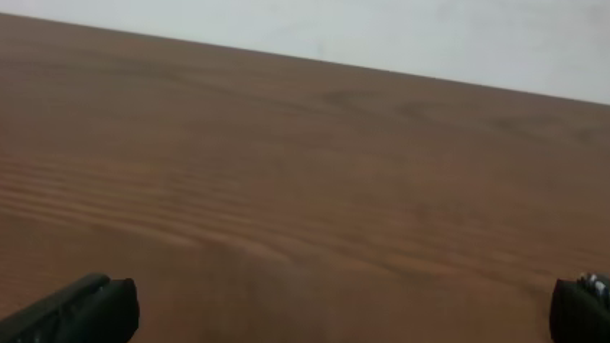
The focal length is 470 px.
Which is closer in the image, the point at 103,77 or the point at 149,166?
the point at 149,166

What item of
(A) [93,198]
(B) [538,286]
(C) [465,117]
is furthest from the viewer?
(C) [465,117]

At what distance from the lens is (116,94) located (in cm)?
48.8

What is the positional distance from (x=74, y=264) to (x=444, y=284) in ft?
0.791

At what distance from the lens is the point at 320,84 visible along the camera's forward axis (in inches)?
21.67

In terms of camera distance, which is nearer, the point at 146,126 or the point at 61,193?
the point at 61,193

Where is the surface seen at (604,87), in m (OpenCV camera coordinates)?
(0.394, -0.110, 0.575)

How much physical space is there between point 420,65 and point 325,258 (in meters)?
0.357

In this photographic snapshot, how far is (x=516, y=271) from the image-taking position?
0.333 metres

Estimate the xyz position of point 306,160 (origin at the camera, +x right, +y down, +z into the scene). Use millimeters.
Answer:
(2, -10, 424)

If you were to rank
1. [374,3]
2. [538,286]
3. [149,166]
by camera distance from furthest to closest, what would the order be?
[374,3], [149,166], [538,286]

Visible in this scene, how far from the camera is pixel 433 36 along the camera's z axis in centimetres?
57.0

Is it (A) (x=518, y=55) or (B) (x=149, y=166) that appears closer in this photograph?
(B) (x=149, y=166)

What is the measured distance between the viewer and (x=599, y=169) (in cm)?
45.4

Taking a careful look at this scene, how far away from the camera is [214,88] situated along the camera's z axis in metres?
0.519

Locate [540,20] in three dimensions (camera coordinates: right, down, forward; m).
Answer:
(0.289, -0.184, 0.540)

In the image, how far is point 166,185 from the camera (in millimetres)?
381

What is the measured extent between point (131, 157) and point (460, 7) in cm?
40.8

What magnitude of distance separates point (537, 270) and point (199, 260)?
9.47 inches

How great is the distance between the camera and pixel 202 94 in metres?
0.504

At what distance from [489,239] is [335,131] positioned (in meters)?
0.183

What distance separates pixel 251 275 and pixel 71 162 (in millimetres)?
189

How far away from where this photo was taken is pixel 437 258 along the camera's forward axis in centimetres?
33.8
